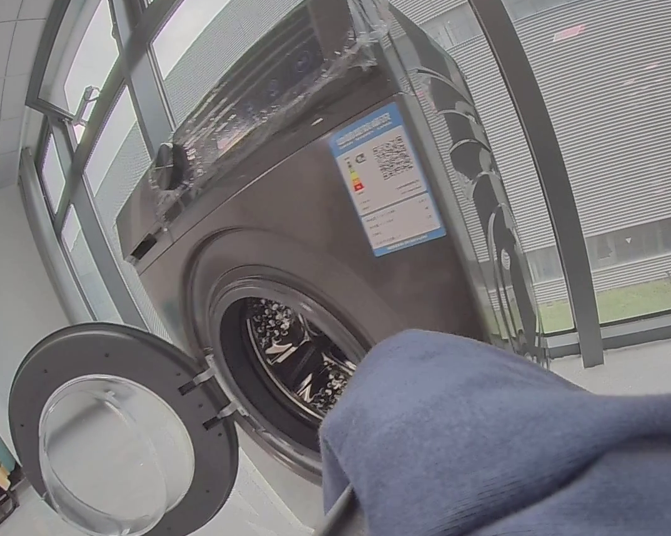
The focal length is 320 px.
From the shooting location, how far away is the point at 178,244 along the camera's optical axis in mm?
456

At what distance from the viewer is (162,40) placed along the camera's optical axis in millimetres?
1458

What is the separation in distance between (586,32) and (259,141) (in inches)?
38.00

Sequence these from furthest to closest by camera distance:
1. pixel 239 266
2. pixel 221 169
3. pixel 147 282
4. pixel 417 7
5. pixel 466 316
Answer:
pixel 417 7, pixel 147 282, pixel 239 266, pixel 221 169, pixel 466 316

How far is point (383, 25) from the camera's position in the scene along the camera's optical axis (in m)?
0.224

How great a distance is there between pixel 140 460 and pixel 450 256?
57.2 centimetres

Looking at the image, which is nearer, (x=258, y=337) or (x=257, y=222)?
(x=257, y=222)

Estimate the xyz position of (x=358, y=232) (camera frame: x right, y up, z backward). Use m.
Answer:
(0.020, 0.031, -0.283)

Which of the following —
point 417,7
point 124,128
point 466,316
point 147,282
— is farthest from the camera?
point 124,128

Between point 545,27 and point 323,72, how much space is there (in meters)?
0.898

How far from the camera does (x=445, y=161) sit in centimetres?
24.6

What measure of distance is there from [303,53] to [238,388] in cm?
49.8

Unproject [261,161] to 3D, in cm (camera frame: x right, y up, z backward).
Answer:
(-7.3, 10.4, -31.4)

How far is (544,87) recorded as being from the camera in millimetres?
736

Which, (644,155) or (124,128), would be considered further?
(124,128)

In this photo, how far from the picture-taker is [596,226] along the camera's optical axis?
0.766 m

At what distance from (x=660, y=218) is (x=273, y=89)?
1.043 metres

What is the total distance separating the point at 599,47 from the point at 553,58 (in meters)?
0.136

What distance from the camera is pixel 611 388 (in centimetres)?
62.2

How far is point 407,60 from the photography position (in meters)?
0.242

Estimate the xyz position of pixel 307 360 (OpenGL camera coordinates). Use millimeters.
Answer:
(-61, -192, -662)

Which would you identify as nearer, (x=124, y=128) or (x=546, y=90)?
(x=546, y=90)

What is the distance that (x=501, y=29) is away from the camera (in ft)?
2.070
